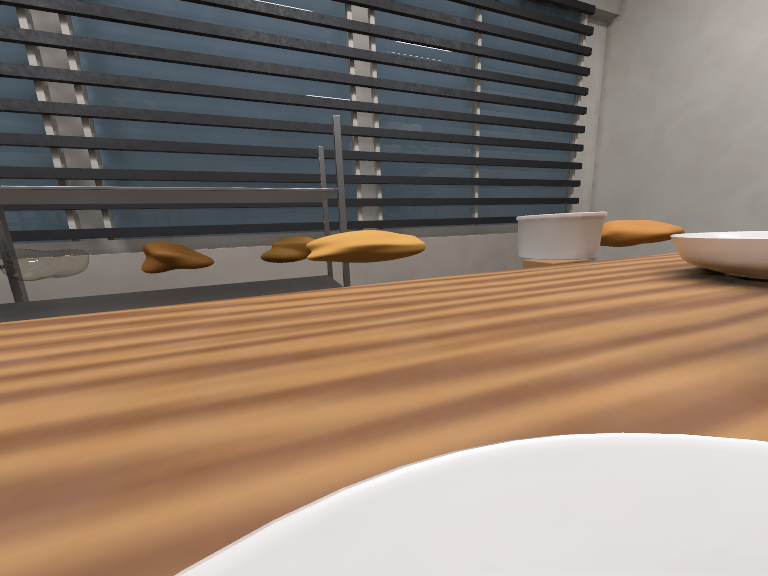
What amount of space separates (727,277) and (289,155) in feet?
8.451

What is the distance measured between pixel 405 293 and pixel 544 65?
12.852 feet

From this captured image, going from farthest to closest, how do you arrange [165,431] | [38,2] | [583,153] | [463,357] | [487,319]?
1. [583,153]
2. [38,2]
3. [487,319]
4. [463,357]
5. [165,431]

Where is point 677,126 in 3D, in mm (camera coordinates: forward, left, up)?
(2976, -2994, 1648)

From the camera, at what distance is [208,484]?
105 millimetres

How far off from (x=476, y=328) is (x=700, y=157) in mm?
4171

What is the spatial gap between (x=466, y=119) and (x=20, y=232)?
358.7 centimetres

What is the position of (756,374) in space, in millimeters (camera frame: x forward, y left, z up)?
(163, -208, -48)

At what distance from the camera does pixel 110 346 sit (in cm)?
24.8

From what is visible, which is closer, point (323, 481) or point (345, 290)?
point (323, 481)

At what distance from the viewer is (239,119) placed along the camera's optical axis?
2.232 metres

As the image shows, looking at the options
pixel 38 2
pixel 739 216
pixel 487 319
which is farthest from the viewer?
pixel 739 216

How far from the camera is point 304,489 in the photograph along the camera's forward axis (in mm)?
102

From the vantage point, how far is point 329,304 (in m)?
0.363

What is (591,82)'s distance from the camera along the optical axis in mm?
3540

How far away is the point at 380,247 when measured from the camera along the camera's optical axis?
0.631m

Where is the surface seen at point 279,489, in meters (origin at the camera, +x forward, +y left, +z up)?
(0.102, 0.037, -0.070)

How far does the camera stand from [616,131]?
3.498 m

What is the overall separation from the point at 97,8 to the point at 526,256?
300.7 cm

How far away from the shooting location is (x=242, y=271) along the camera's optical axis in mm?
2462

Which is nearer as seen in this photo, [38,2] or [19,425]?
[19,425]

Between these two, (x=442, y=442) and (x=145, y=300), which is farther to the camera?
(x=145, y=300)

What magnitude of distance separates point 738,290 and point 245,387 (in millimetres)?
539
